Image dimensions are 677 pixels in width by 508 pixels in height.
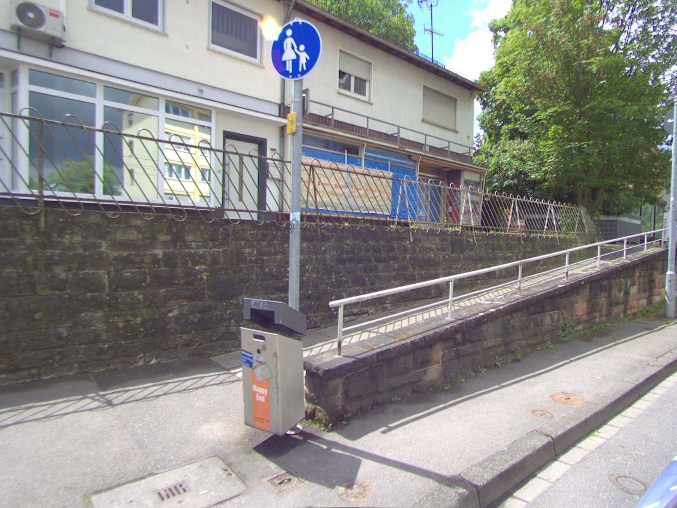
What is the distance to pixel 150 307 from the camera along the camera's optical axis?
4.72 metres

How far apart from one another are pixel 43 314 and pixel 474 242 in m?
7.40

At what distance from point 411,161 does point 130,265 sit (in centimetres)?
1235

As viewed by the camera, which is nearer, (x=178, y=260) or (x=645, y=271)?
(x=178, y=260)

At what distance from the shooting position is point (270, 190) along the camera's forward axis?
1204 centimetres

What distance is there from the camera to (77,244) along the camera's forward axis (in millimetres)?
4338

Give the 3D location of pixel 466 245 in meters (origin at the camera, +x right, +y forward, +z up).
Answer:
(2.67, 8.64, 0.16)

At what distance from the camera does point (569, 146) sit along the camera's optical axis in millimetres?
11808

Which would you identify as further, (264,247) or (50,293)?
(264,247)

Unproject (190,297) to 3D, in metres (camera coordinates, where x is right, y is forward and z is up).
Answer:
(-1.73, 4.98, -0.49)

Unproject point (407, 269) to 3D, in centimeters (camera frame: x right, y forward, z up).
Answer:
(123, 742, -27)

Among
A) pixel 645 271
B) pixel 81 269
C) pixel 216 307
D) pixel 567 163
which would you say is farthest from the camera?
pixel 567 163

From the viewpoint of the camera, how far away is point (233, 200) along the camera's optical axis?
1162 cm

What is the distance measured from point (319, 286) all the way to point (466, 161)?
13123 mm

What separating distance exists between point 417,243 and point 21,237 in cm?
575

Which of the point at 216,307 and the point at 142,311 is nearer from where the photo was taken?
the point at 142,311

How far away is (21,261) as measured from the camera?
4049mm

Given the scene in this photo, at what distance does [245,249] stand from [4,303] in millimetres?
2406

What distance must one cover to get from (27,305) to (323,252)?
11.7ft

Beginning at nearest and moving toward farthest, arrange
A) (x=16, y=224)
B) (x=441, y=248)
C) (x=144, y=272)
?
(x=16, y=224)
(x=144, y=272)
(x=441, y=248)

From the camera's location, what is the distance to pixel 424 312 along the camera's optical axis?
21.6ft

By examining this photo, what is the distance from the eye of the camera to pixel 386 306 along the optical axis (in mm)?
6965

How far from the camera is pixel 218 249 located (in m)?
5.28
